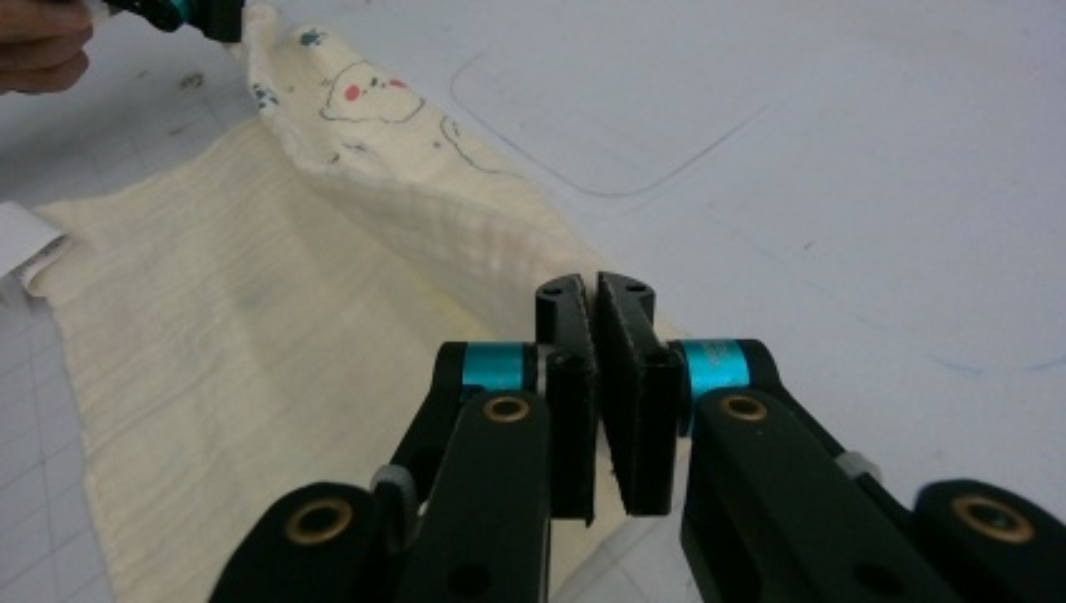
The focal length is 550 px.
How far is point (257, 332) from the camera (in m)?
0.215
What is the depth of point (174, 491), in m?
0.182
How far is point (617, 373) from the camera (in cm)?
8.9
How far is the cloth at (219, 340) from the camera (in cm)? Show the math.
Physical span ≈ 19.8 cm
Edges: (85, 471), (447, 118)
Span in pixels = √((447 - 85)² + (471 - 118)²) = 506 px
Distance from the camera = focal length · physical span / span in pixels = 550 · 19.8 / 506 = 21.5 cm
